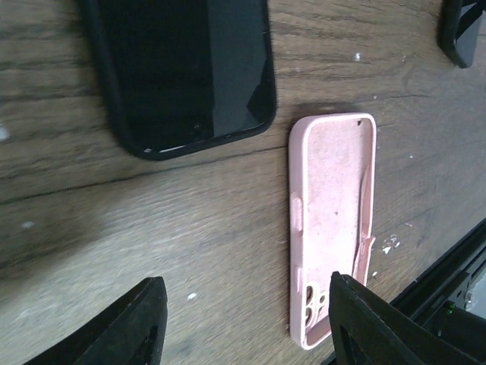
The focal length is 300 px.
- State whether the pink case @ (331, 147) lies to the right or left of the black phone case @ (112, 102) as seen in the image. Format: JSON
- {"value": "right"}
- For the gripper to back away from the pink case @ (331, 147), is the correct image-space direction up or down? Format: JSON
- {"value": "down"}
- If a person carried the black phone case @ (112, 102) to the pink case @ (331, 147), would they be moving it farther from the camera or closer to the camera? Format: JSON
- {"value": "farther"}
